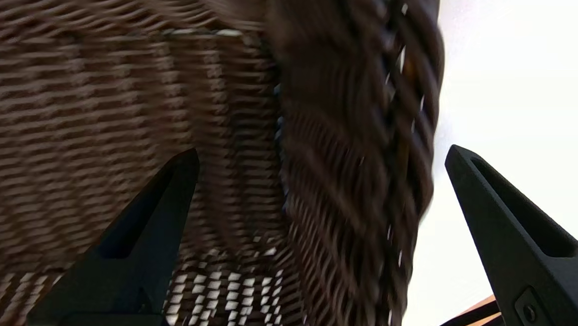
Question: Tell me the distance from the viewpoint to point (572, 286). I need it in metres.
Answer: 0.068 metres

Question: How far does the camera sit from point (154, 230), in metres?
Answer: 0.086 metres

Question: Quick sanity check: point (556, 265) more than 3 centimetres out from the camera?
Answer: yes

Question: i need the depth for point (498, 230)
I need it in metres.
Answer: 0.091 metres

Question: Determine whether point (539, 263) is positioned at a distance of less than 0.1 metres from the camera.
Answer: yes

